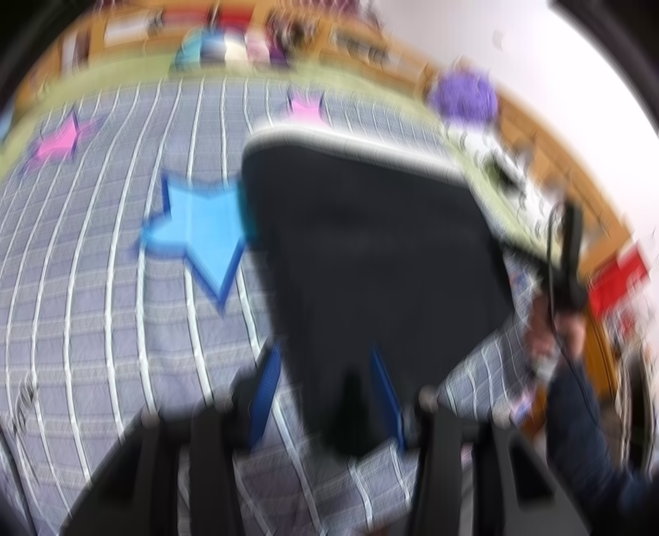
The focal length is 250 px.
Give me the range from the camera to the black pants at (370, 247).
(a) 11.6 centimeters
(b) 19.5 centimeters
b
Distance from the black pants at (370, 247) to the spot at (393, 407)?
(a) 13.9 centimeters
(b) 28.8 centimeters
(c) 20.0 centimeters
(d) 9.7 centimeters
a
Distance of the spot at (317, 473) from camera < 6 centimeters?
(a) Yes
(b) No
b
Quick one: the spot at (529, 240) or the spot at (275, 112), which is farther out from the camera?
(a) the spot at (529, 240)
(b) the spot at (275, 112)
a
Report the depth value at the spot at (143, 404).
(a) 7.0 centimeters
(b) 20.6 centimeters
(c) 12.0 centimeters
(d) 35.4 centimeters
c
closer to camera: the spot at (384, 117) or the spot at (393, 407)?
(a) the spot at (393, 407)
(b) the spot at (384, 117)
a
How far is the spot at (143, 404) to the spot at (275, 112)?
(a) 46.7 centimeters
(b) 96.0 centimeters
a
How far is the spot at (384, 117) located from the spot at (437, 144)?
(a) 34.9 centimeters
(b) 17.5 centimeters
b
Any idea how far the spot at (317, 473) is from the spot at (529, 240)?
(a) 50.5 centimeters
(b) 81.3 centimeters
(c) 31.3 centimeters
b
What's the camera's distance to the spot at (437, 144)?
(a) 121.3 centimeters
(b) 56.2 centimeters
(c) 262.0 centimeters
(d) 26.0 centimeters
b
